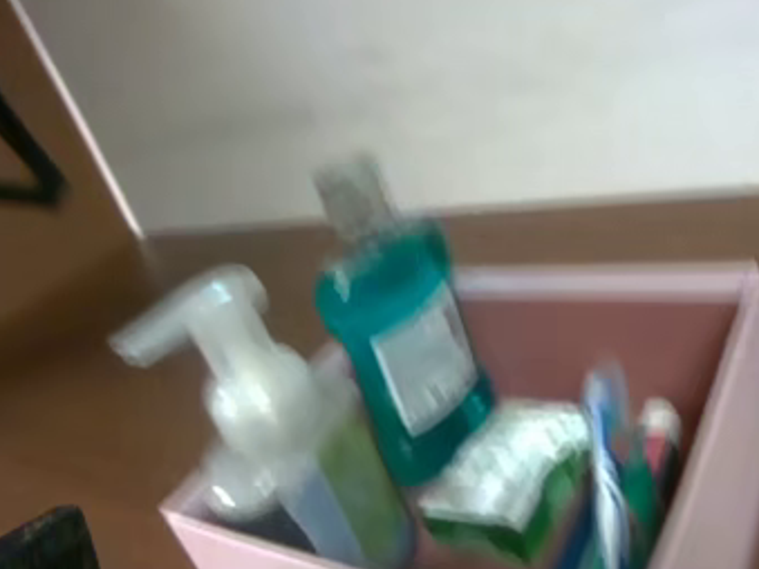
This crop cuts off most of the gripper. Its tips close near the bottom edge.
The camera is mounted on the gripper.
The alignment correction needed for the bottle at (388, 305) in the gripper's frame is 0.028 meters to the left and 0.086 meters down.
